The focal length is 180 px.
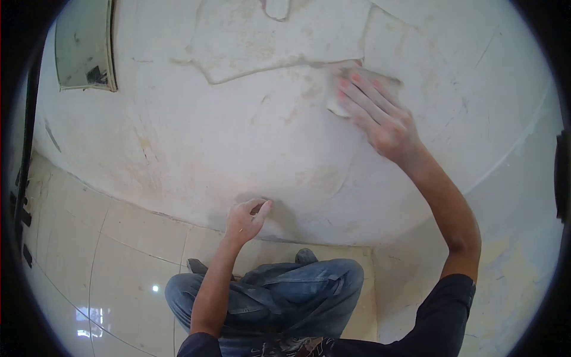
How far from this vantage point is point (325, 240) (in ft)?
2.180

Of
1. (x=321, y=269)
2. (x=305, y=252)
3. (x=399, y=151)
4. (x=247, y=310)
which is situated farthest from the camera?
(x=305, y=252)

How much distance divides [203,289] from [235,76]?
387 mm

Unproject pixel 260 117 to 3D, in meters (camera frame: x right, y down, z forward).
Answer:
(-0.043, -0.087, 0.254)

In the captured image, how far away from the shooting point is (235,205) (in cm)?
37.7

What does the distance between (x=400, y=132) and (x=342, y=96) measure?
0.087m

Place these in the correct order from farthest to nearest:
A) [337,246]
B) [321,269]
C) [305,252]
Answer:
[337,246] > [305,252] > [321,269]

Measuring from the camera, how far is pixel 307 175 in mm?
363

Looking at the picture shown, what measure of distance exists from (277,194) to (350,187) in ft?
0.547

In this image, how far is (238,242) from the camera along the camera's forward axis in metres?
0.350

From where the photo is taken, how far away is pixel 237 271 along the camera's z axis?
0.540 metres

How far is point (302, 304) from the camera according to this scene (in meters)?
0.432

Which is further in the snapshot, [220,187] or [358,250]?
[358,250]

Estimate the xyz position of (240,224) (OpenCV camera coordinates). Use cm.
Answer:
(-10.1, 9.6, 35.6)

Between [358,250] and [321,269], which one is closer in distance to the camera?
[321,269]

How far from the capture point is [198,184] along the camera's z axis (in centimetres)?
40.0

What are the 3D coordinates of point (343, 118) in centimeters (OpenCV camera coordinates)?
(7.6, -8.2, 24.2)

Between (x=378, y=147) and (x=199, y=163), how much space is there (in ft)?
1.054

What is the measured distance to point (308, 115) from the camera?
0.248m

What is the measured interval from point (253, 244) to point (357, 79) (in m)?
0.620

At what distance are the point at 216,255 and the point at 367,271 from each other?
0.732 metres

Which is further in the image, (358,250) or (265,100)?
(358,250)

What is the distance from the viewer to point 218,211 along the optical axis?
513 mm
